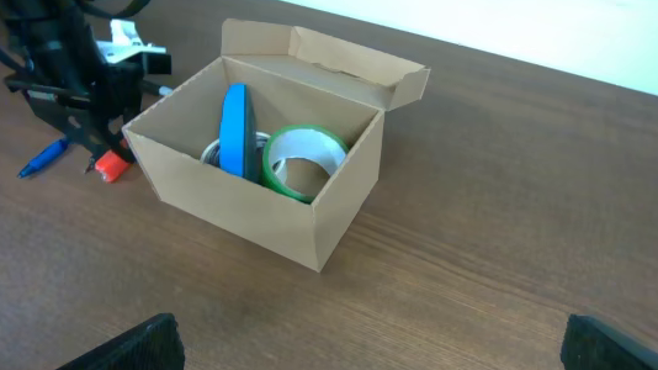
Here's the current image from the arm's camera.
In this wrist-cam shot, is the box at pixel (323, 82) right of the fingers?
no
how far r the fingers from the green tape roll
33.6 cm
